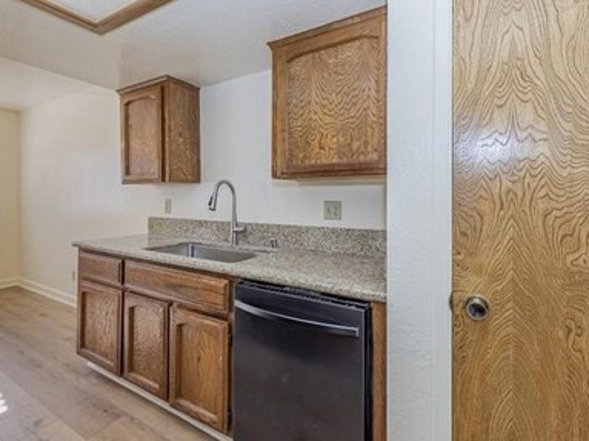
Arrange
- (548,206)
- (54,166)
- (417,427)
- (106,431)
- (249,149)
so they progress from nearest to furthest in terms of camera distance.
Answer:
(548,206), (417,427), (106,431), (249,149), (54,166)

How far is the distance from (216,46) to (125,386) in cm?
226

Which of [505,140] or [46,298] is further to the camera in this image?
[46,298]

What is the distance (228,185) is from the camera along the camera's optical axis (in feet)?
8.68

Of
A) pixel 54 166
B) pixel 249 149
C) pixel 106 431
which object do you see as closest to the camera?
pixel 106 431

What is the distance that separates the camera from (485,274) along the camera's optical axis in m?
1.18

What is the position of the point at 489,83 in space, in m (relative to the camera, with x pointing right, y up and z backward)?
(0.60, 0.43, -1.14)

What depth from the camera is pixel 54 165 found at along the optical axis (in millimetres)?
4194

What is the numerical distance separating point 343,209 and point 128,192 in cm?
231

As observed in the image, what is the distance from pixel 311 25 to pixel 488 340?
1.63m

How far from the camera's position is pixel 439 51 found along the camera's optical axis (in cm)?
120

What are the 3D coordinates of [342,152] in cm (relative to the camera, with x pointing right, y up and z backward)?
(23, 35, -182)

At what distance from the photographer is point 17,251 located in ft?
15.4

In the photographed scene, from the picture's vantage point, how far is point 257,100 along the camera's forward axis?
2546mm

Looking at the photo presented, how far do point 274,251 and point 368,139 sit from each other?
97 centimetres

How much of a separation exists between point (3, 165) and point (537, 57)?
5.69 metres

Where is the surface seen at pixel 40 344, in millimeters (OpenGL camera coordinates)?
(-2153, -1036, -2972)

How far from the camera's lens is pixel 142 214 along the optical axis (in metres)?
3.34

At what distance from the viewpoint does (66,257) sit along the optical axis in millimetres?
4060

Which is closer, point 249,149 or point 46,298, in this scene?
point 249,149

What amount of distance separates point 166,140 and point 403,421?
7.56 feet

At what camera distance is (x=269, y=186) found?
253 centimetres
